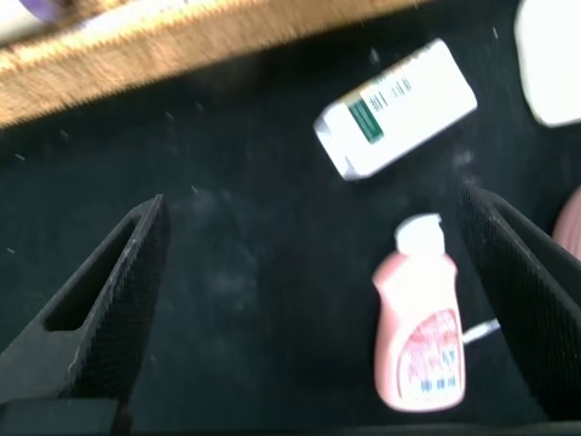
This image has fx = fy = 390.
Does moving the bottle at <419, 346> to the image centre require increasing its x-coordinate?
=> No
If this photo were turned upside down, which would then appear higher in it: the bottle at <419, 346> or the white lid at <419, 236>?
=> The bottle
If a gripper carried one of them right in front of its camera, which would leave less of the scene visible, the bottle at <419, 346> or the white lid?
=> The bottle
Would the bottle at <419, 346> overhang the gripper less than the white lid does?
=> No
